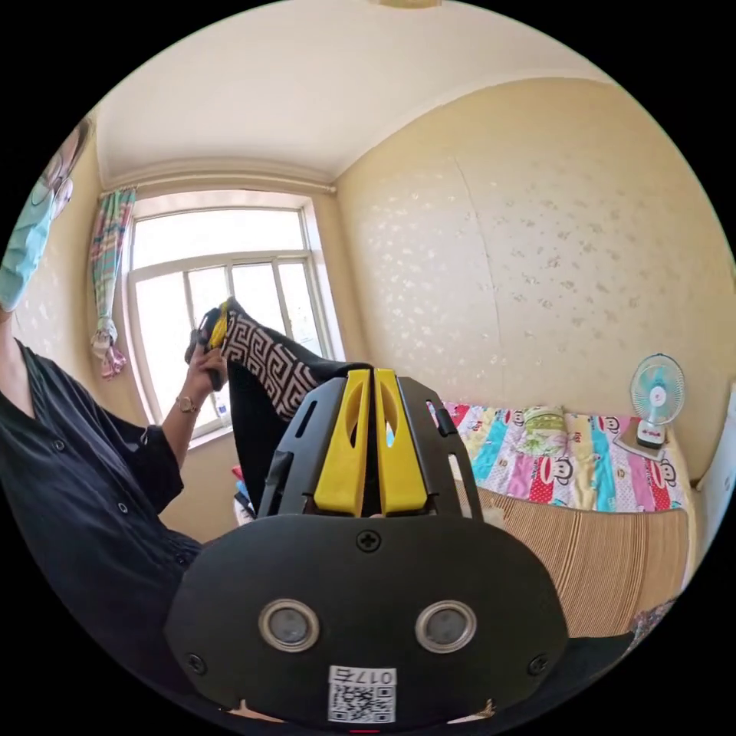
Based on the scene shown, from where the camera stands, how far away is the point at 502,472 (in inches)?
33.39

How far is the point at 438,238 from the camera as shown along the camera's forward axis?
4.291 ft

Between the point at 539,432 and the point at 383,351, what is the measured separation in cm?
148.3

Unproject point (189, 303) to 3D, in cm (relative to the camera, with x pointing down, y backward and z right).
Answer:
(-55.2, -128.5, -139.3)

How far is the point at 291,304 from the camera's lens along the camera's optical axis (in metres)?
1.907

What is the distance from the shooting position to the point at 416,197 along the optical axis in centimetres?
127.5

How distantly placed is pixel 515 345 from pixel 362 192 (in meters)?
1.886

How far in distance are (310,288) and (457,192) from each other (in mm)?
1573

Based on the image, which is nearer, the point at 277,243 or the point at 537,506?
the point at 537,506

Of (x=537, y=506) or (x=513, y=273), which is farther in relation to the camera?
(x=513, y=273)

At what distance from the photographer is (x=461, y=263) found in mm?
1260

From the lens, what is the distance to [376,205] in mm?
1544

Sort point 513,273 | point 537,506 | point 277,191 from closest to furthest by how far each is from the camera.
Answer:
1. point 537,506
2. point 513,273
3. point 277,191

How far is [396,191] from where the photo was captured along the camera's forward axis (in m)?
1.361

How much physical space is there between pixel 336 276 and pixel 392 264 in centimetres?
58.6

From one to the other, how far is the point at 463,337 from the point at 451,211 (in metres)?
0.911

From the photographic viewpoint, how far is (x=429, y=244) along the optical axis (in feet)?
4.498

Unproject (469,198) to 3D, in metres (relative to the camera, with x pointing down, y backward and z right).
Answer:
(-1.158, -1.025, 0.688)

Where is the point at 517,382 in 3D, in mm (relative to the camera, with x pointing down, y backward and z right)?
(55, -1225, 1022)

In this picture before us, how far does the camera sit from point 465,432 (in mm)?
1246

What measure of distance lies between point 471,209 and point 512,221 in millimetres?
293

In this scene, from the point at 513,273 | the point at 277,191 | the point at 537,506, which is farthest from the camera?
the point at 277,191

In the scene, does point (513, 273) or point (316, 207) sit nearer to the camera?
point (513, 273)
